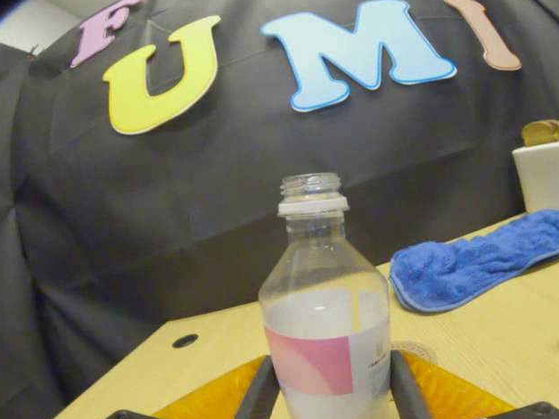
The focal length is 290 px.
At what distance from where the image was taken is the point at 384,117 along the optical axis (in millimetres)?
521

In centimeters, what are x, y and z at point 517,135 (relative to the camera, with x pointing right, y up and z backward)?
(53.9, 22.0, -47.3)

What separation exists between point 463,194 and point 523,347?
0.432 m

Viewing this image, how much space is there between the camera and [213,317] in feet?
1.840

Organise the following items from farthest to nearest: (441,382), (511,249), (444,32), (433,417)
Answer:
(444,32)
(511,249)
(441,382)
(433,417)

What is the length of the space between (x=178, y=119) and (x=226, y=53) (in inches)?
7.92

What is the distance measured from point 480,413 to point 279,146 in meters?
0.552

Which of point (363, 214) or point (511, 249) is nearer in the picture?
point (511, 249)

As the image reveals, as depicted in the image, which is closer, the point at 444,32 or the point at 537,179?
the point at 537,179

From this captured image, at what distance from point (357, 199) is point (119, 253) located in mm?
576

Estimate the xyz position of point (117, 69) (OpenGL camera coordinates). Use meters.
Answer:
(-0.469, 0.448, -0.610)

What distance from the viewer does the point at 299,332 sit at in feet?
0.322

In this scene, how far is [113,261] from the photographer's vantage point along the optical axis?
0.629m

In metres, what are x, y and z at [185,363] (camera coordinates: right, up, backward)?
(-0.160, -0.267, -0.374)

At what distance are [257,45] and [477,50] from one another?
532 mm

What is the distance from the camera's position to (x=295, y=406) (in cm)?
10.4

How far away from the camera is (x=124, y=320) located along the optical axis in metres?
0.641

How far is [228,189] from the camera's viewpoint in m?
0.574

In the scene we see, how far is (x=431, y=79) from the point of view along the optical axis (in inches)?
19.61

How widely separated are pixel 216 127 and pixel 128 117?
250 mm

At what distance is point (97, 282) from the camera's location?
0.643 m

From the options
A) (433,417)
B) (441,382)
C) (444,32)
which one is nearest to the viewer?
(433,417)
